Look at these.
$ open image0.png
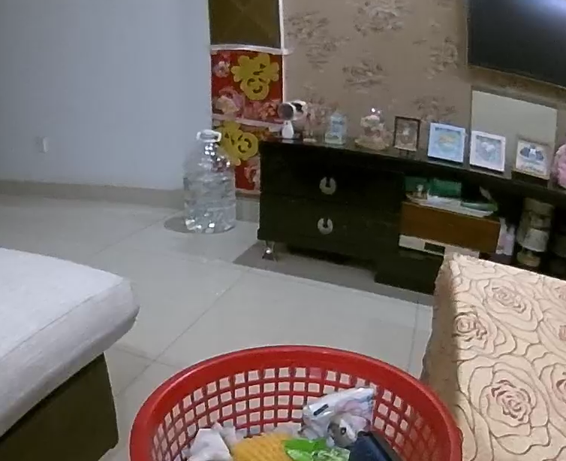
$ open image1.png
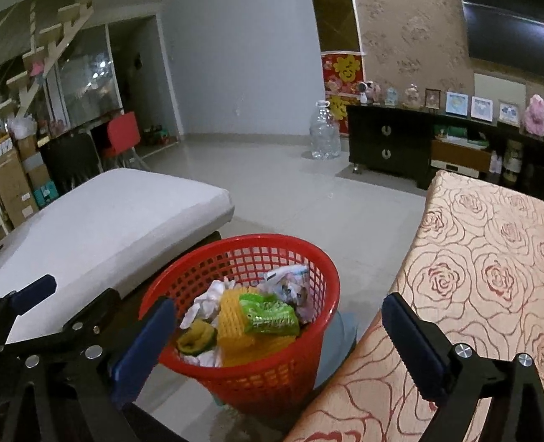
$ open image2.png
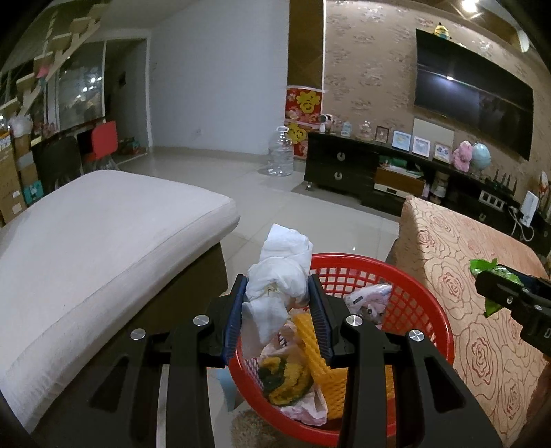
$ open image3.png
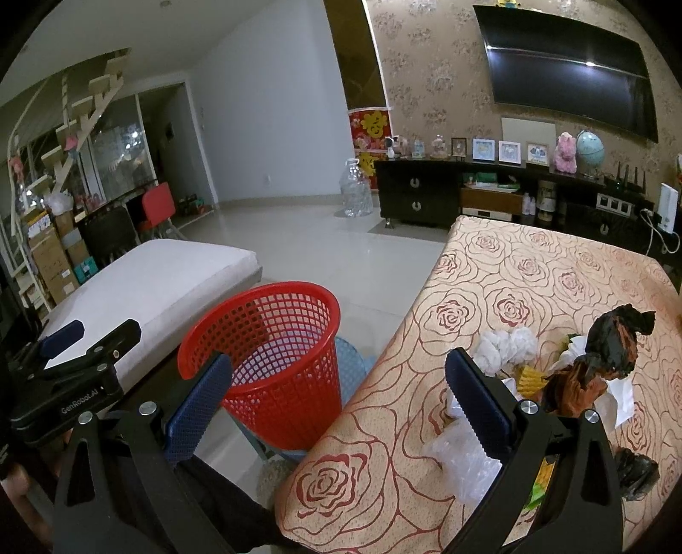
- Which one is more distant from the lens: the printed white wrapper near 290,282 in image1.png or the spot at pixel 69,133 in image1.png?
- The spot at pixel 69,133 in image1.png is further.
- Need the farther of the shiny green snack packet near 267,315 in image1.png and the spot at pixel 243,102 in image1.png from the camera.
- The spot at pixel 243,102 in image1.png lies farther out.
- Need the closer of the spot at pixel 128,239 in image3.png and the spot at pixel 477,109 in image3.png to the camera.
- The spot at pixel 477,109 in image3.png, by the look of it.
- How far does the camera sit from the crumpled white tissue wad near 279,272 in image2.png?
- Roughly 0.11 m.
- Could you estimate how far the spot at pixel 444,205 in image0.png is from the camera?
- It's about 1.54 m away.
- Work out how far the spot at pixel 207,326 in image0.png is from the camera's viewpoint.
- That's 1.27 m.
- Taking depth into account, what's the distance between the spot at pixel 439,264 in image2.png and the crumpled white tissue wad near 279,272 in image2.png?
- That's roughly 0.38 m.
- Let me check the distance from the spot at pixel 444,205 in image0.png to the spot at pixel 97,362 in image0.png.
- Straight line: 1.31 m.
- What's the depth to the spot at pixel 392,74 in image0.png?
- 1.84 m from the camera.
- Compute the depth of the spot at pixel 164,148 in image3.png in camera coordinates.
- Close to 3.53 m.
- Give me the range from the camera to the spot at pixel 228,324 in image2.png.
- That's 0.08 m.
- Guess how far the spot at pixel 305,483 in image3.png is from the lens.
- I'd say 0.19 m.
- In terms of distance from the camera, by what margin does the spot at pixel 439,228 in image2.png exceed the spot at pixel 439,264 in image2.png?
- Something like 0.11 m.
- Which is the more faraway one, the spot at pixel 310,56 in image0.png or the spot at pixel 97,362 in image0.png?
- Farther: the spot at pixel 310,56 in image0.png
